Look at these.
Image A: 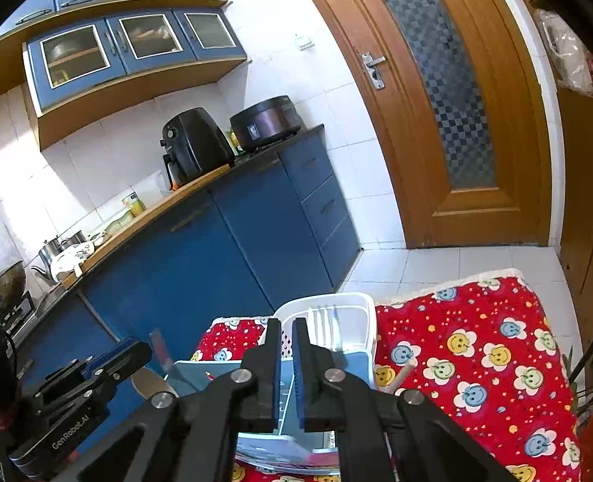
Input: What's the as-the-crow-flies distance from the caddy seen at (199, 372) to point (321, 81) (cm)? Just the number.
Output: 130
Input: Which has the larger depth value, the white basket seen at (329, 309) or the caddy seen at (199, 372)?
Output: white basket
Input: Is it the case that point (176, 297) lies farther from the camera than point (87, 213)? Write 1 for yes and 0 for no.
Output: 0
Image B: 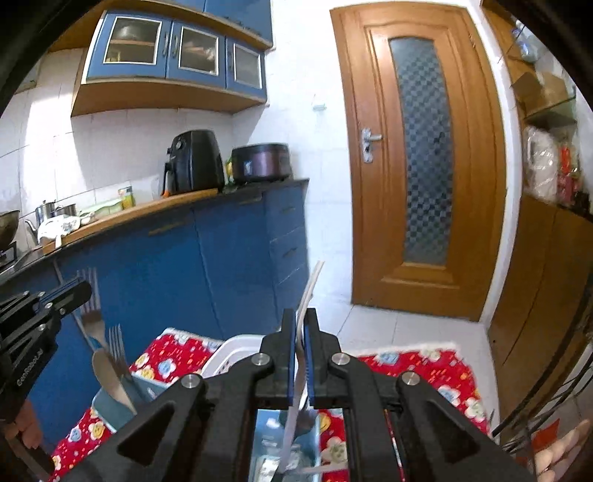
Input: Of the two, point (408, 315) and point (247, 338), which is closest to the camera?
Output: point (247, 338)
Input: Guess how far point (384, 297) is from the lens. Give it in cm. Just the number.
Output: 129
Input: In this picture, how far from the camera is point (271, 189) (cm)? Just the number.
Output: 104
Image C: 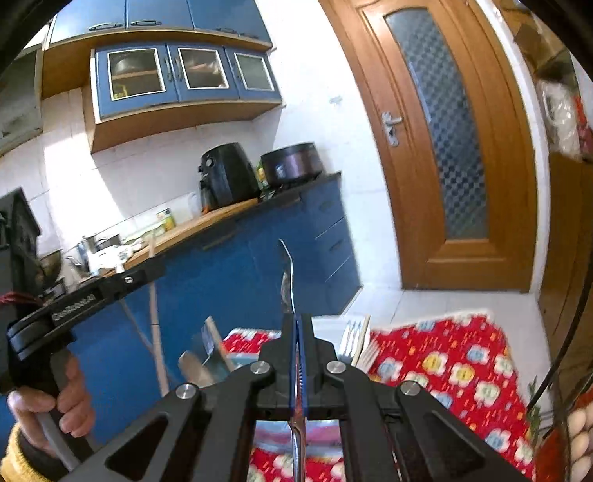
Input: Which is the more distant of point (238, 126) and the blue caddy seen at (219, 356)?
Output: point (238, 126)
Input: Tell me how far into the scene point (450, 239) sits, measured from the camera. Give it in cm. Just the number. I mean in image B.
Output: 100
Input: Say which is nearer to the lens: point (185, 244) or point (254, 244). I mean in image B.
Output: point (185, 244)
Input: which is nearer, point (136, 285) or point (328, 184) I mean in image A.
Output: point (136, 285)
